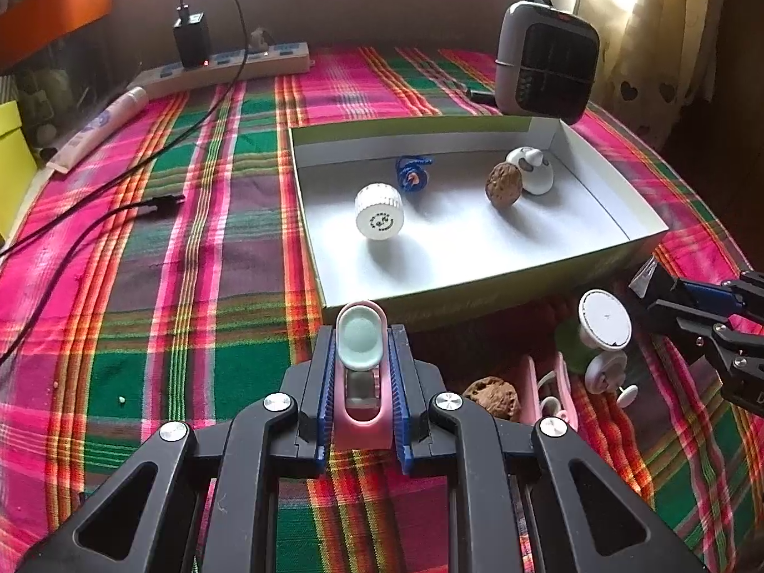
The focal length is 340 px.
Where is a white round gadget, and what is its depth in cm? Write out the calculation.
Pixel: (377, 205)
Edge pixels: (379, 183), (379, 240)
Size in pixels = 240 − 183 = 57 px
True size ≈ 3.1 cm
Depth = focal length × true size ÷ size in pixels = 340 × 3.1 ÷ 57 = 18.5 cm
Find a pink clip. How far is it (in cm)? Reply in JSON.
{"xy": [352, 433], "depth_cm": 9.1}
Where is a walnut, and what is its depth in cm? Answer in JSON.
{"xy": [497, 396], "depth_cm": 11.3}
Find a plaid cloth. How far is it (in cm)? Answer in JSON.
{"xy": [158, 318], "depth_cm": 15.8}
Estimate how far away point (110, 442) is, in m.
0.11
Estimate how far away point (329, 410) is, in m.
0.08
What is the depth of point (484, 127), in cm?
25.1
